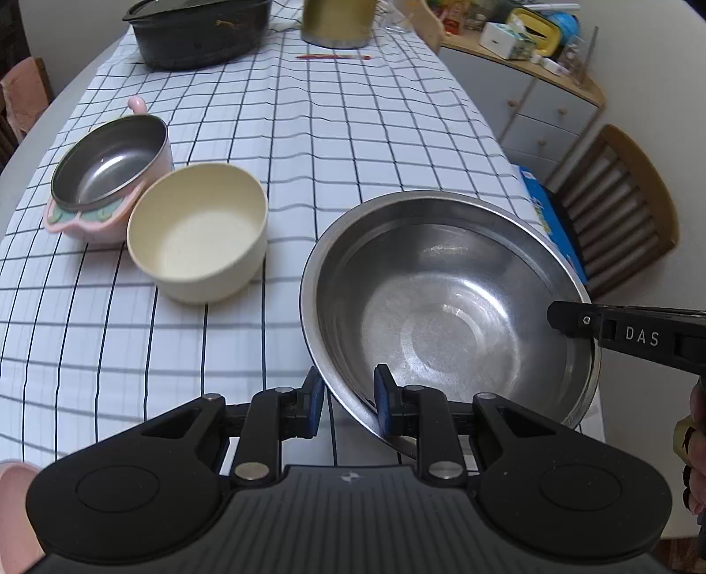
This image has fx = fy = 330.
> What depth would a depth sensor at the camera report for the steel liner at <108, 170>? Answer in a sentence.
The range from the camera to the steel liner at <108, 170> is 25.1 cm.
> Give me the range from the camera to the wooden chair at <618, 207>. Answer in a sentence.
The camera is separated from the wooden chair at <618, 207> by 68.1 cm.
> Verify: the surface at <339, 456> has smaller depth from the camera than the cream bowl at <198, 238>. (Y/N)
Y
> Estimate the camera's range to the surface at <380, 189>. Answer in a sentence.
Looking through the camera, the surface at <380, 189> is about 32.9 cm away.
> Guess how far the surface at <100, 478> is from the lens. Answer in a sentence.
Relative to the camera, the surface at <100, 478> sits at a depth of 4.6 cm.
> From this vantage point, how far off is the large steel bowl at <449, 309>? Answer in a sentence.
From where the picture was taken, the large steel bowl at <449, 309> is about 21.2 cm away.
